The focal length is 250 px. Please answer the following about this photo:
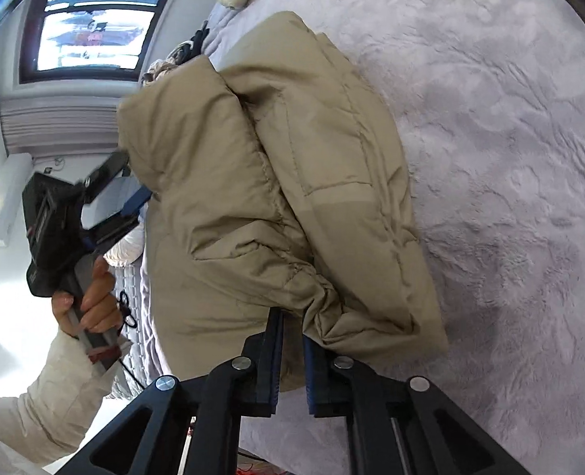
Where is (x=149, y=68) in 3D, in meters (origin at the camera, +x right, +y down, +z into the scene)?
(-0.675, -0.827, 0.837)

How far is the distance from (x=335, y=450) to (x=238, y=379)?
11.7 centimetres

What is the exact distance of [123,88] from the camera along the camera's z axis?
143.0 centimetres

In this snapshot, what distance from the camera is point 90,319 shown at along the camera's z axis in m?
0.171

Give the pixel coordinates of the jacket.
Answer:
(283,203)

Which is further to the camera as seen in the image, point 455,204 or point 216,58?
point 216,58

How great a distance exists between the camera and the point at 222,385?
0.063 metres

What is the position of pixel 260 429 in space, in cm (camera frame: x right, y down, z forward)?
(-3.2, 19.3, 19.4)

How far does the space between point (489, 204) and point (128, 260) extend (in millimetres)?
1657

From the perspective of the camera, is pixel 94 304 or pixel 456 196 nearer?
pixel 456 196

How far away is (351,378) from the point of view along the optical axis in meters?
0.068

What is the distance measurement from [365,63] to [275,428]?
0.998 feet

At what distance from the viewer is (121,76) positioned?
1396mm

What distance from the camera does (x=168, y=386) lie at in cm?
6.2

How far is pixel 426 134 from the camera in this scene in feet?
0.377

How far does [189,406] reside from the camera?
5.8 cm

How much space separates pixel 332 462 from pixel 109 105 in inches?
91.45

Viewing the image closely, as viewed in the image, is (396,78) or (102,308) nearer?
(396,78)
